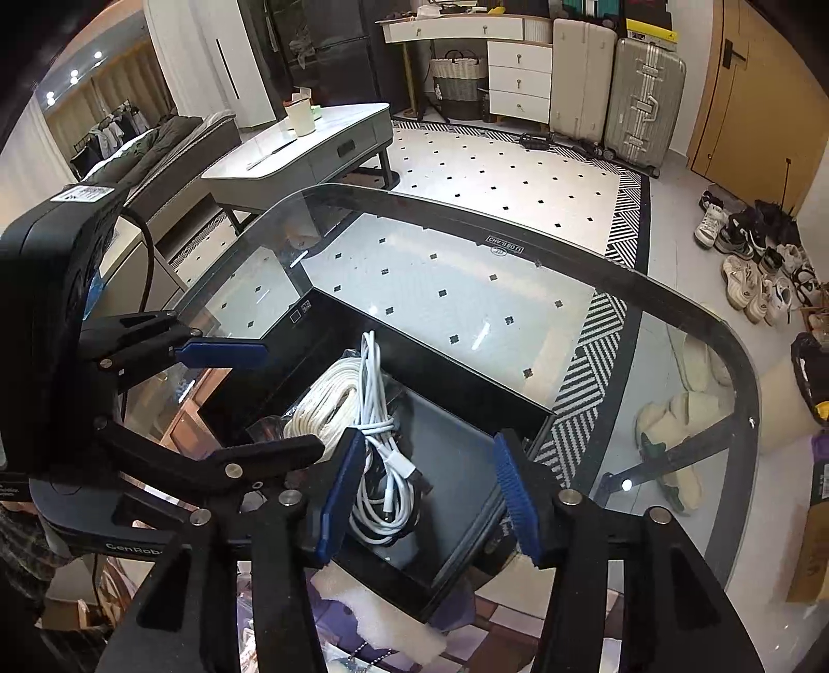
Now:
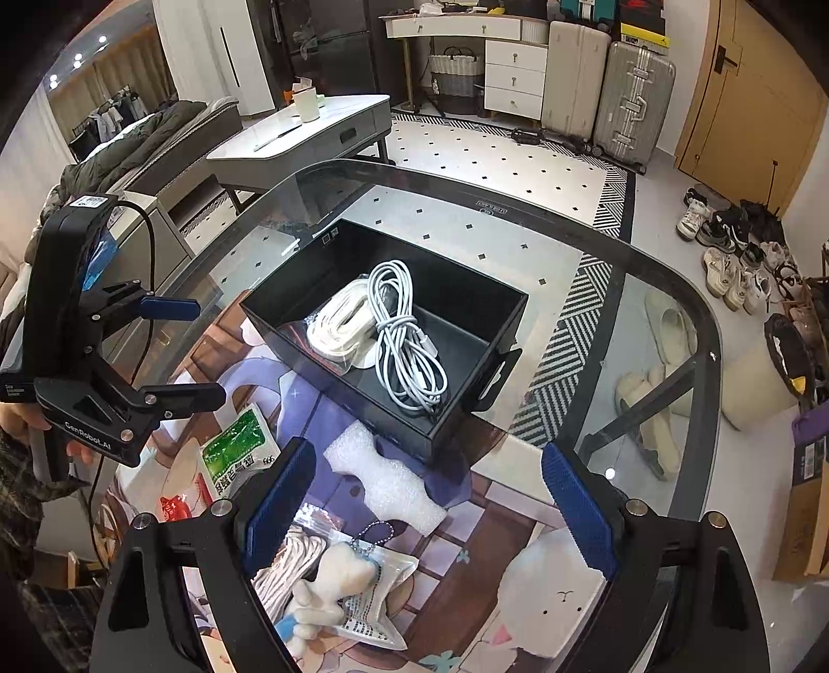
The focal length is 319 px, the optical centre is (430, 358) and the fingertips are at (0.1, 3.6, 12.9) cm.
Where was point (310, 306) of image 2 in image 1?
[292, 394]
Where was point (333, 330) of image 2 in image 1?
[315, 430]
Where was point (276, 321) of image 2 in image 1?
[254, 411]
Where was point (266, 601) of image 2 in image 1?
out of view
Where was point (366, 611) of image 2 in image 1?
out of view
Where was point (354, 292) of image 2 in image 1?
[337, 380]
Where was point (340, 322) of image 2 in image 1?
[323, 420]
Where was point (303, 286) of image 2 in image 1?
[282, 368]
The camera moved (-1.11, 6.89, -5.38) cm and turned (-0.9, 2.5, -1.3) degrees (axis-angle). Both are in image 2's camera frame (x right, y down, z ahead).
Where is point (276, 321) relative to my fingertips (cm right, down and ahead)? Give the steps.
Same point in image 1: (254, 411)
Lens distortion: too large to triangulate
Estimated depth: about 24.8 cm
Right of the camera: about -13.0 cm
Down from the camera: about -3.2 cm
Offset = (right, down, depth) - fingertips = (-13.0, -3.2, 24.8) - (0.1, 3.6, 12.9) = (-13.1, -6.8, 11.9) cm
Between the fingers? no
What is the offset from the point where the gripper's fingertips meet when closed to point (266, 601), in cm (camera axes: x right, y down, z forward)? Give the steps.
Same point in image 1: out of view, so can't triangulate
Estimated depth: about 14.9 cm
Right of the camera: about -11.3 cm
Down from the camera: about 16.8 cm
Offset = (right, down, depth) - fingertips = (-11.3, 16.8, 14.9) - (0.1, 3.6, 12.9) = (-11.4, 13.2, 2.0) cm
Between the fingers? no
